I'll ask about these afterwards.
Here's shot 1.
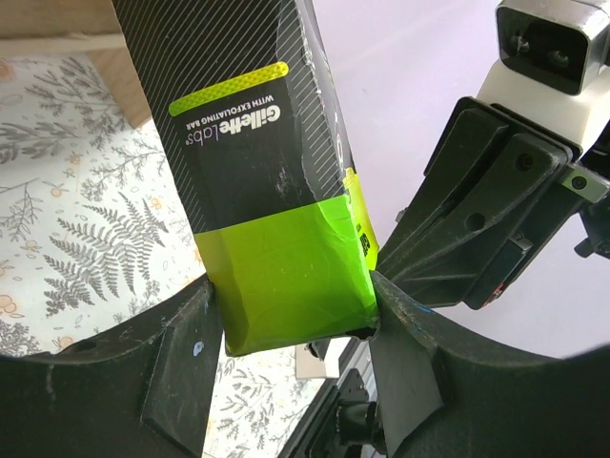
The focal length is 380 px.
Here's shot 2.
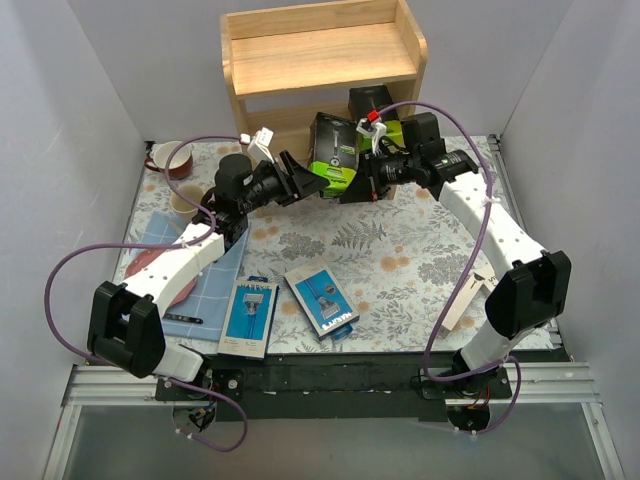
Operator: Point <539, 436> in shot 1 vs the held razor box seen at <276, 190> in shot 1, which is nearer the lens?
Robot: Point <539, 436> in shot 1.
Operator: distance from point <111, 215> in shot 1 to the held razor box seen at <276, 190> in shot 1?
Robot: About 33.4 centimeters.
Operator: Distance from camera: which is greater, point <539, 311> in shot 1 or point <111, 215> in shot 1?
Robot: Point <539, 311> in shot 1.
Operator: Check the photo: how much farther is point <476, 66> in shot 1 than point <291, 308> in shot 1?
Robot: About 48.0 centimeters.
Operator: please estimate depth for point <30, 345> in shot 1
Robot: About 30.3 centimeters.
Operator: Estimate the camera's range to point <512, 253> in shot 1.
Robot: About 19.5 centimeters.
